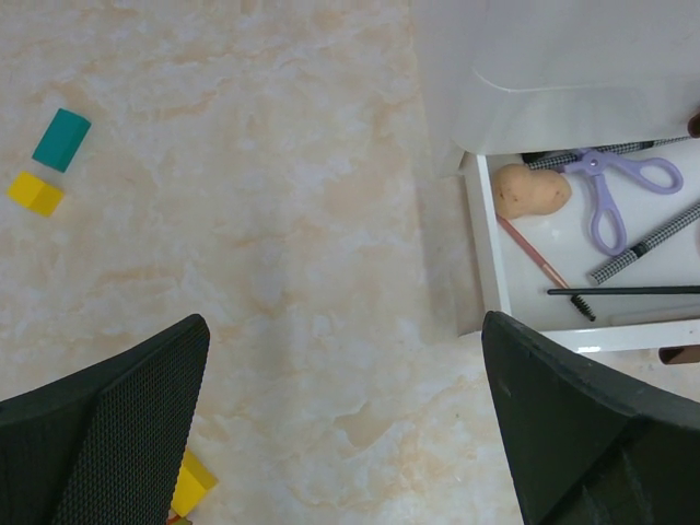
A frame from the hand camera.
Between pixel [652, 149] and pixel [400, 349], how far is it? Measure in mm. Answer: About 245mm.
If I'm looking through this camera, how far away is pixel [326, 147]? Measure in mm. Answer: About 390mm from the camera.
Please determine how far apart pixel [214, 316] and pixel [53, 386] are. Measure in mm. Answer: roughly 288mm
